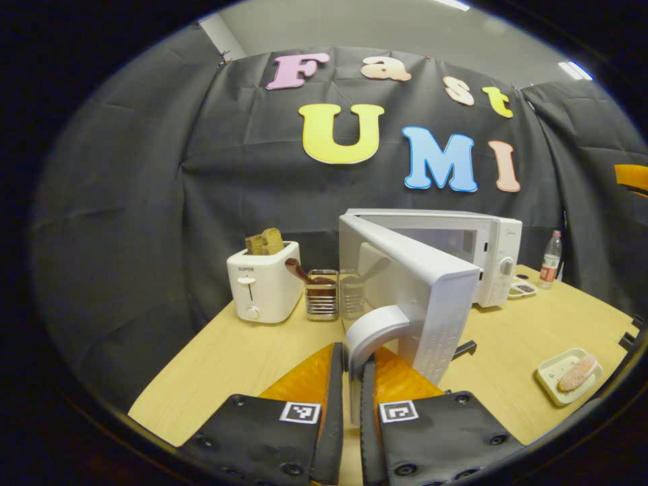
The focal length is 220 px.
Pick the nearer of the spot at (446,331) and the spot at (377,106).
I'd say the spot at (446,331).
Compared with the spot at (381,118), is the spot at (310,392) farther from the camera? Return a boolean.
False
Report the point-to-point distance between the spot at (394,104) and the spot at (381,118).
approx 126mm
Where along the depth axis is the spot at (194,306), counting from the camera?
That's 811mm.
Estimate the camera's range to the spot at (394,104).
It's about 750mm away.
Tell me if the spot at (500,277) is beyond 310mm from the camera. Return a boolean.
True
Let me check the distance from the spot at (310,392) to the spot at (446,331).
About 80mm, straight-line.
